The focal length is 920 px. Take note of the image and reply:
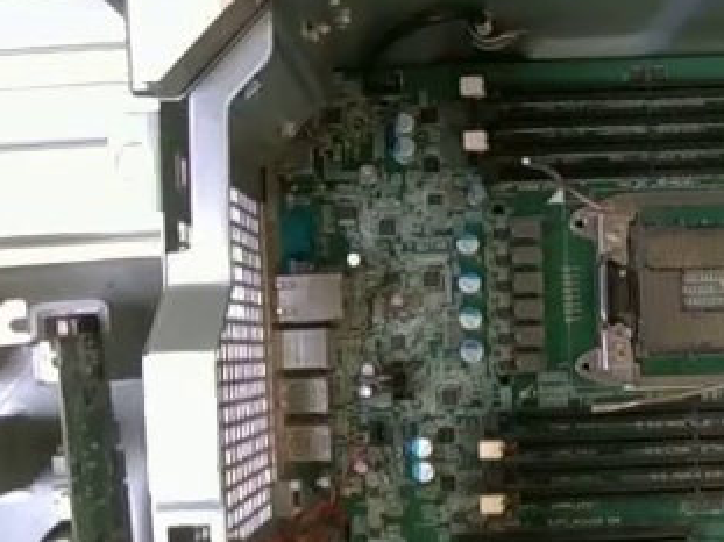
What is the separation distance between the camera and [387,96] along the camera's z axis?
36.7cm

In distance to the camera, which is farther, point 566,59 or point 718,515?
point 566,59

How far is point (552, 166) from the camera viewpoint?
0.354 meters

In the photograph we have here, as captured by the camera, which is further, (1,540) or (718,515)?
(1,540)

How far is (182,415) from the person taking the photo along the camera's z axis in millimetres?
212

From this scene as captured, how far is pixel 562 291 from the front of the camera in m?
0.351

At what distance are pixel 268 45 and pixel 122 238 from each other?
186 millimetres

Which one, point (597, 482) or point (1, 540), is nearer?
point (597, 482)

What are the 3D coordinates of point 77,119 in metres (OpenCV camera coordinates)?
(-0.117, -0.062, 0.406)

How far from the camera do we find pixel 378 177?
0.363 meters

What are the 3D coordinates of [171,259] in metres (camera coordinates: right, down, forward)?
(-0.046, -0.002, 0.232)

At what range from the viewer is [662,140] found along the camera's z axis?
349 mm

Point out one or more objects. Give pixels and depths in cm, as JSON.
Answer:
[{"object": "square metal processor socket", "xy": [711, 287], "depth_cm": 34.3}, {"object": "ram", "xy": [664, 133], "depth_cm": 34.9}]

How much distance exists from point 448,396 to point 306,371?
0.183 ft

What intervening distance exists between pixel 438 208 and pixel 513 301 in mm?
46

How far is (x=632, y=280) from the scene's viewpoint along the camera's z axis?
345 mm

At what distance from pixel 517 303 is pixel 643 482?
8.5 centimetres

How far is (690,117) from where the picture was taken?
348 millimetres
